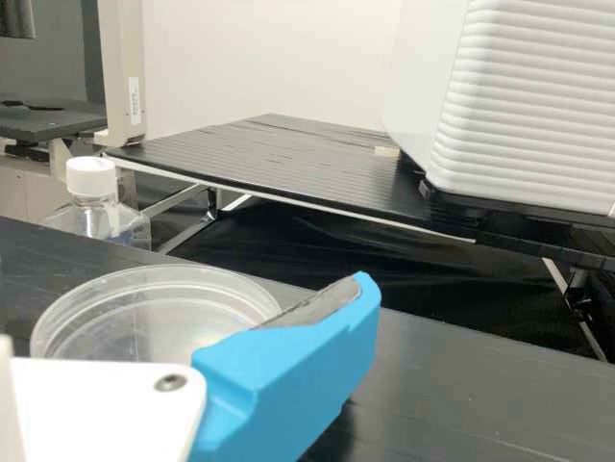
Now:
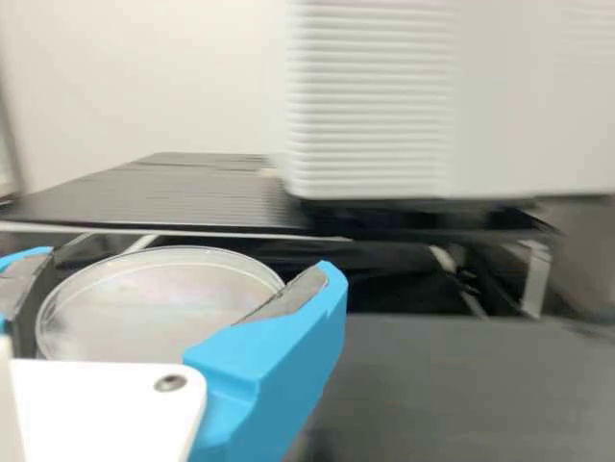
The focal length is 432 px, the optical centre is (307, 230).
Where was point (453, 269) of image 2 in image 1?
[562, 289]
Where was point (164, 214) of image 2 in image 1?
[280, 179]
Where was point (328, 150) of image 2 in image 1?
[480, 141]
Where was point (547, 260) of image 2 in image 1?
out of view
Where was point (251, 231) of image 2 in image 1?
[366, 213]
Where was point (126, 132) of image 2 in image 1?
[240, 88]
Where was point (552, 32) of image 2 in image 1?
out of view
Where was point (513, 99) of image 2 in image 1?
out of view
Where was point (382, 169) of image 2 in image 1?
[540, 173]
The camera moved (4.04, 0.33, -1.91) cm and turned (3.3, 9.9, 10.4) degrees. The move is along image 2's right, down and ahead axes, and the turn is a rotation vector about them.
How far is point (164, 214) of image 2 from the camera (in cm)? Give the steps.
Match in image 1: (280, 179)
Lens distortion: small
Corrected for the turn = (280, 179) rotated by (-3.3, -9.9, -10.4) degrees = (197, 216)
Shift in x = 197 - 164 = 33 px
Pixels from centre = 197 - 307 = -110 px
Depth = (focal length · move right - pixels from centre · move ahead) / shift = (432 · 4.04 - (-110) · (-1.91)) / 33 = (1745.28 - 210.1) / 33 = 1535.18 / 33 = 46.5 cm
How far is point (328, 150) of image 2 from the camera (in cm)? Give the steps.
Match in image 1: (480, 141)
Lens distortion: small
Corrected for the turn = (480, 141) rotated by (-3.3, -9.9, -10.4) degrees = (382, 149)
Shift in x = 382 - 328 = 54 px
Pixels from centre = 382 - 307 = 75 px
Depth = (focal length · move right - pixels from centre · move ahead) / shift = (432 · 4.04 - 75 · (-1.91)) / 54 = (1745.28 - (-143.25)) / 54 = 1888.53 / 54 = 35.0 cm
